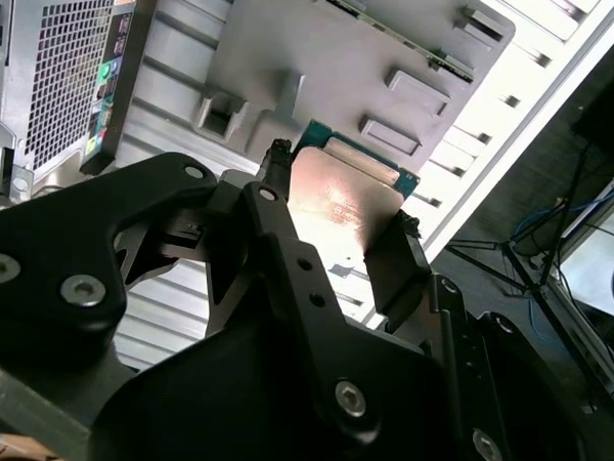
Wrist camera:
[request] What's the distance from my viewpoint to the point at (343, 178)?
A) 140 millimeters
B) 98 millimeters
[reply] A
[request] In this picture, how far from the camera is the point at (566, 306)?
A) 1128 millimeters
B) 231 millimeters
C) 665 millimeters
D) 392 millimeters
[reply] A
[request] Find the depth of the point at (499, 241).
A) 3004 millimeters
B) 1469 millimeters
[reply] B
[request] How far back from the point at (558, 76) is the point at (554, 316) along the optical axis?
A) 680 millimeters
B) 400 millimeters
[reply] A
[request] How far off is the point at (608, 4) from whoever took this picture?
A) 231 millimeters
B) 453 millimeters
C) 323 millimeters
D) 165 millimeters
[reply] C
